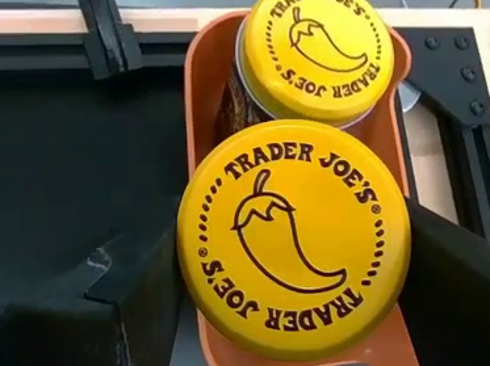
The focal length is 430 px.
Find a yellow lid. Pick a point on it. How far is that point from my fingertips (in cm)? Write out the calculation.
Where the fingertips would meet: pixel (295, 218), depth ≈ 10.9 cm
Yellow lid: pixel (296, 232), depth ≈ 8.5 cm
Ahead = object depth − fingertip depth = 8.5 − 10.9 = -2.4 cm
Right of the fingertips ≈ -0.2 cm
Down from the fingertips ≈ -0.1 cm
Total distance = √(ahead² + right² + down²) = √((-2.4)² + (-0.2)² + (-0.1)²) = 2.4 cm
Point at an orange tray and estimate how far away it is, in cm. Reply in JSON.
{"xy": [382, 350], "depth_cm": 16.9}
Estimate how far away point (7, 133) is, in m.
0.21
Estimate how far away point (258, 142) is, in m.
0.09
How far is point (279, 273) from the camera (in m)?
0.08
